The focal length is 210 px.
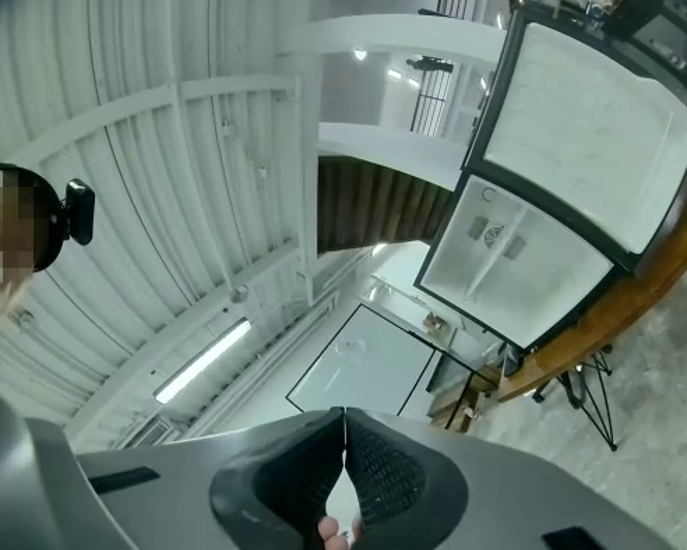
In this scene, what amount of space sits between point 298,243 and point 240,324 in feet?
3.70

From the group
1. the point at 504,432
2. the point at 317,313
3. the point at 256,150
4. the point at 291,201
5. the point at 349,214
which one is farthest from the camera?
the point at 317,313

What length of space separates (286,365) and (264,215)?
2.17m

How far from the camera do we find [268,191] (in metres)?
1.98

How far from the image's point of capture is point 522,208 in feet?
1.73

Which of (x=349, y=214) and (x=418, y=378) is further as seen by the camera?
(x=349, y=214)

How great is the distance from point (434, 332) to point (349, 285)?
1779mm

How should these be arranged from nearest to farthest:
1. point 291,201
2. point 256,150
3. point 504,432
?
1. point 504,432
2. point 256,150
3. point 291,201

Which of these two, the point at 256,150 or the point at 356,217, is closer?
the point at 256,150

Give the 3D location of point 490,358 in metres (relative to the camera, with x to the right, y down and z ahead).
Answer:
(1.441, 0.768, 1.695)

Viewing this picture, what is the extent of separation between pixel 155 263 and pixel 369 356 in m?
1.96

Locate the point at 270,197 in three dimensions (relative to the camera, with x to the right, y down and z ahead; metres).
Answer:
(-0.724, -0.785, 2.024)

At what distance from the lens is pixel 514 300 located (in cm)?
62.4

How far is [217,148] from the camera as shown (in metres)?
1.37

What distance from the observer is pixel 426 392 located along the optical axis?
2740 millimetres

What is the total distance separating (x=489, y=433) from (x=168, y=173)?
3192 mm

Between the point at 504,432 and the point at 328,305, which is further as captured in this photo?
the point at 328,305

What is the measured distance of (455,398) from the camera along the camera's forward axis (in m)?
1.84

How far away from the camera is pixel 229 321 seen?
2.23m

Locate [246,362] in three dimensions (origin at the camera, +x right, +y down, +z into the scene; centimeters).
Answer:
(-144.2, 125.5, 276.8)

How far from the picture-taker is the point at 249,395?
2.58 metres

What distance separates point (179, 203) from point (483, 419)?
320.0cm

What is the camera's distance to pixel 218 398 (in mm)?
2340
